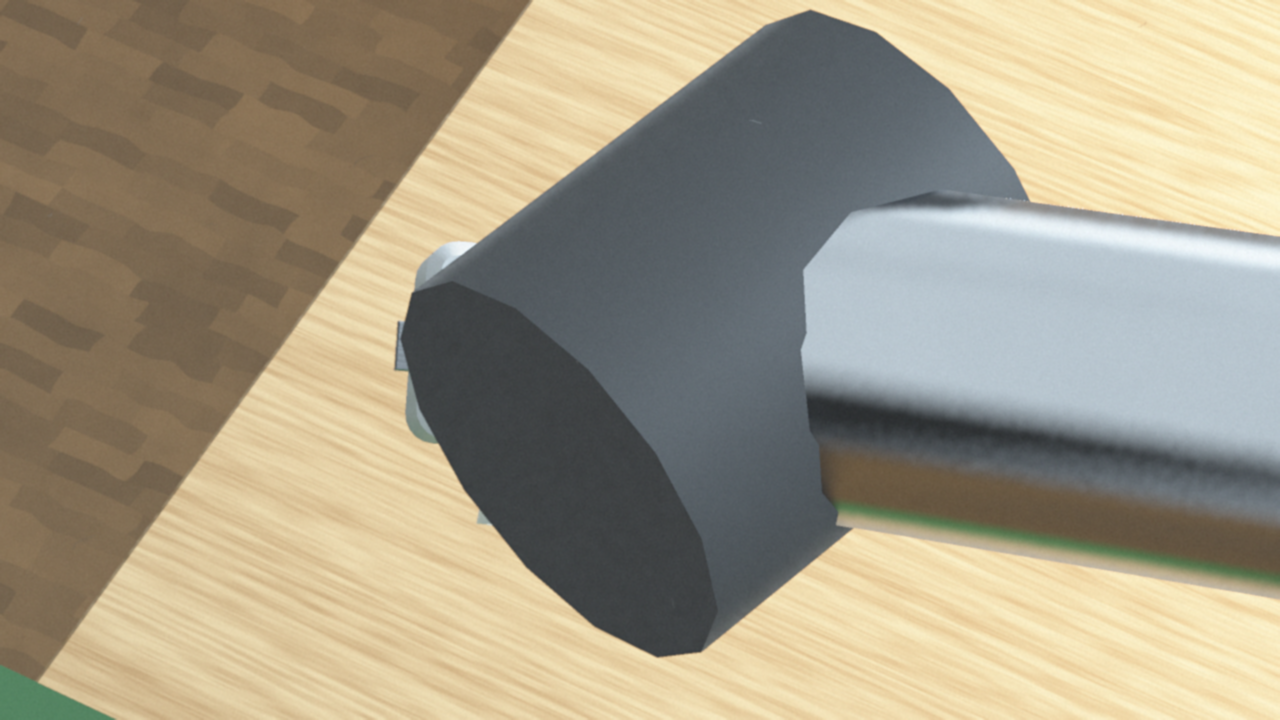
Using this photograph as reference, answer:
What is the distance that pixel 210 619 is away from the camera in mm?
1951

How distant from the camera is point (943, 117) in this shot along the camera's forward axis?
126.4 cm

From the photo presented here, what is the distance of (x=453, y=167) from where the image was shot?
81.52 inches

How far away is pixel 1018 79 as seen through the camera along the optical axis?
6.865 ft

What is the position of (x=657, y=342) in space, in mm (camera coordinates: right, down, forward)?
(4, -4, 1227)

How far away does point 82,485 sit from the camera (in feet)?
9.42

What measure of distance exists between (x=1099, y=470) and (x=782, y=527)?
7.9 cm

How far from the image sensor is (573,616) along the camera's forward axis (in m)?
1.95

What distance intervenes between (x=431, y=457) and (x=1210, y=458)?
81.8 centimetres

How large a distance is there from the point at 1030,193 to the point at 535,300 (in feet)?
2.78

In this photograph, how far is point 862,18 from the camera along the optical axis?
6.927ft

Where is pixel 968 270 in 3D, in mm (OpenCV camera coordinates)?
(73, -20, 1229)

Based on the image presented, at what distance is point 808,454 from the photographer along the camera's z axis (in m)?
1.24

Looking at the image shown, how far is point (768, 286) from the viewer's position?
1239 mm

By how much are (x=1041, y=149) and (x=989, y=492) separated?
2.801 ft

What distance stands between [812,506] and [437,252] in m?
0.21

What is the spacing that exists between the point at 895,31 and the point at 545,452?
33.99 inches

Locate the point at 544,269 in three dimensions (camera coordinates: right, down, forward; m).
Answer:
(-0.021, -0.020, 1.239)
